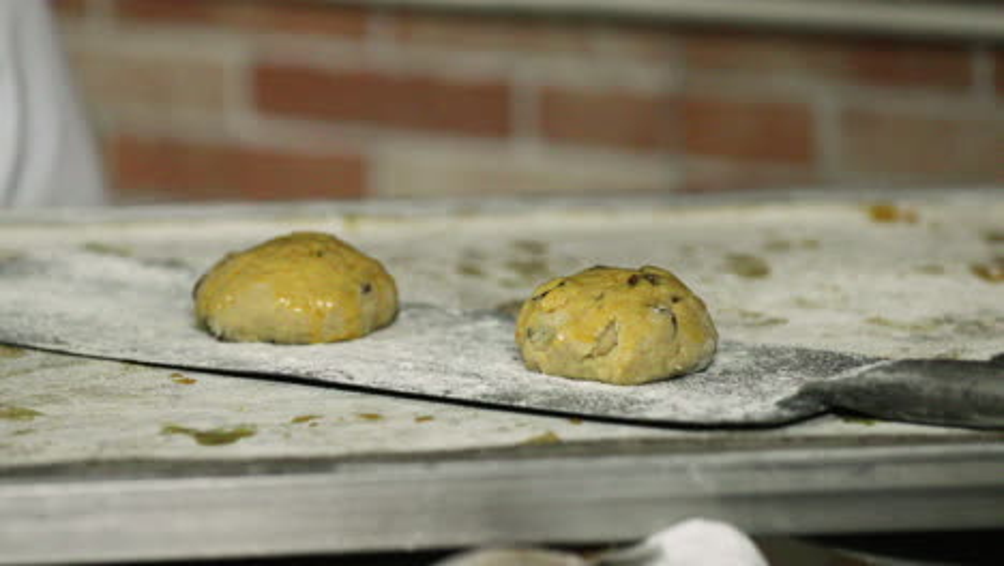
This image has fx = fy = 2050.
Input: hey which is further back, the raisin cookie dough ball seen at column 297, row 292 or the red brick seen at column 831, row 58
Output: The red brick is more distant.
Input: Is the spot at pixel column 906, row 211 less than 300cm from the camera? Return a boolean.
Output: true
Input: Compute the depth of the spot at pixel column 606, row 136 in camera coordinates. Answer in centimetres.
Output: Roughly 153.5cm.
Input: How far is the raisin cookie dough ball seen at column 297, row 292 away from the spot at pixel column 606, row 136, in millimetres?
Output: I get 647mm.
